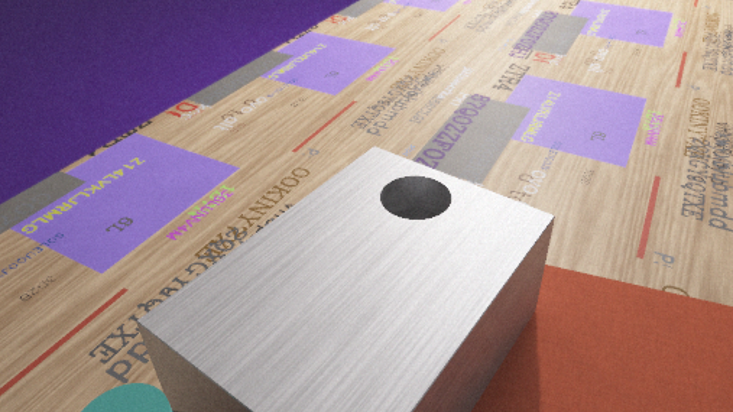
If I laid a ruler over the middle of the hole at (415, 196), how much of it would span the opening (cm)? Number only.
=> 4
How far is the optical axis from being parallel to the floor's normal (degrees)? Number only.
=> 51
